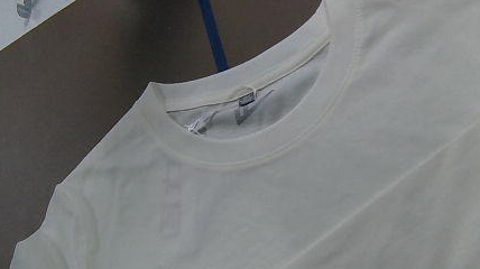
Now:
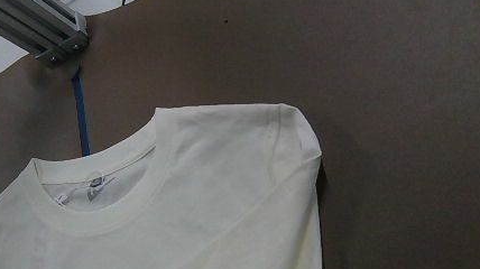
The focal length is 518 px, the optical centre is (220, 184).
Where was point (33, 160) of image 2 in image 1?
[151, 85]
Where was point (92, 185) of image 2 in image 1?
[241, 104]
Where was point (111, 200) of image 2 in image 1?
[270, 119]
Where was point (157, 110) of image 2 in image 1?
out of view
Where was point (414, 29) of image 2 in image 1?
out of view
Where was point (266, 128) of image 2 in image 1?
out of view
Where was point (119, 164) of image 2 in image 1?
[275, 74]
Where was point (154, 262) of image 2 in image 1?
[346, 191]
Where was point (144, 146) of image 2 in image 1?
[309, 46]
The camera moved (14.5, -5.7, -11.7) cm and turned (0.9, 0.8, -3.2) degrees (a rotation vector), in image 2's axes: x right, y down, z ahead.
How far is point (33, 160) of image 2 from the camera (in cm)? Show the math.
Same point in image 1: (151, 85)
Lens distortion: small
Corrected for the turn = (151, 85) rotated by (-0.9, -0.8, 3.2) degrees = (149, 89)
Disparity in x = 149 − 33 = 116 px
Pixels from centre = 149 − 220 = -71 px
Depth = (focal length × move right − pixels from centre × move ahead) / disparity = (518 × 14.5 − (-71) × (-11.7)) / 116 = (7511 − 830.7) / 116 = 6680.3 / 116 = 57.6 cm
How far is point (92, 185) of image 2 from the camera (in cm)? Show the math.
Same point in image 1: (241, 104)
Lens distortion: small
Corrected for the turn = (241, 104) rotated by (-0.9, -0.8, 3.2) degrees = (238, 113)
Disparity in x = 238 − 92 = 146 px
Pixels from centre = 238 − 220 = 18 px
Depth = (focal length × move right − pixels from centre × move ahead) / disparity = (518 × 14.5 − 18 × (-11.7)) / 146 = (7511 − (-210.6)) / 146 = 7721.6 / 146 = 52.9 cm
